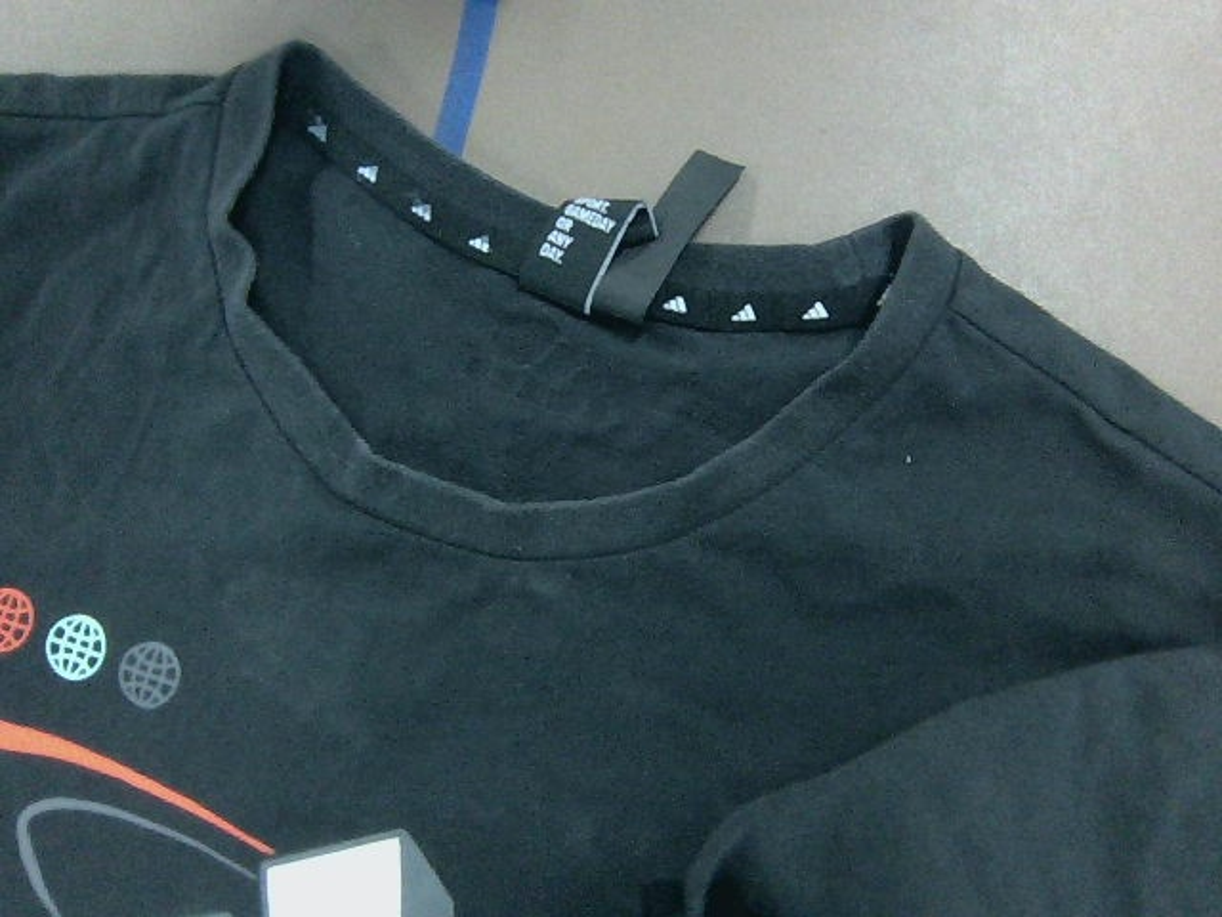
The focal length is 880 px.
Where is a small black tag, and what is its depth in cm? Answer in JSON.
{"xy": [566, 266], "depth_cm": 24.1}
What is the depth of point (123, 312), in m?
0.256
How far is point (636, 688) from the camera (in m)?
0.228
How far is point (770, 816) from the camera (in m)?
0.200
